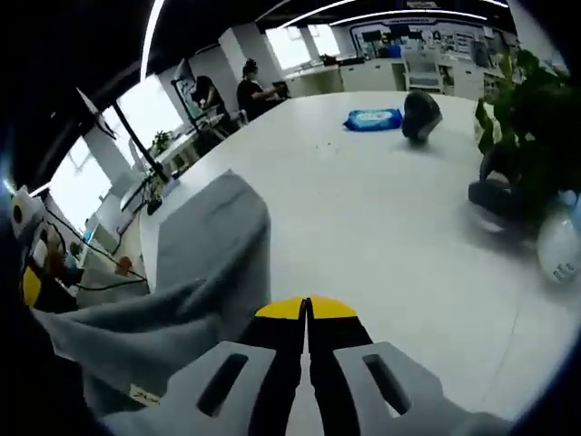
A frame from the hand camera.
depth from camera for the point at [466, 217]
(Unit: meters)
0.214m
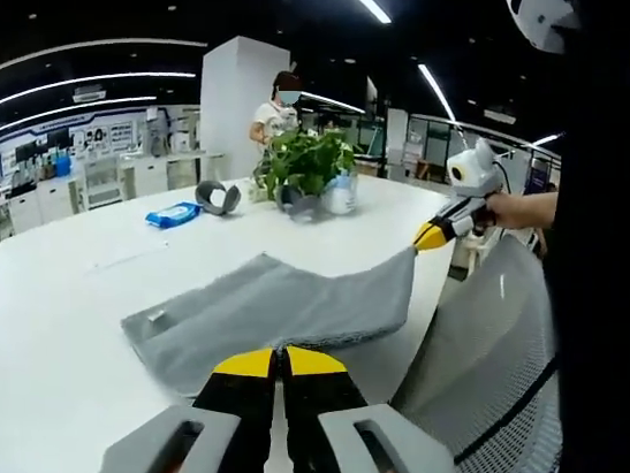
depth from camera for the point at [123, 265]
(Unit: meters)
0.421m
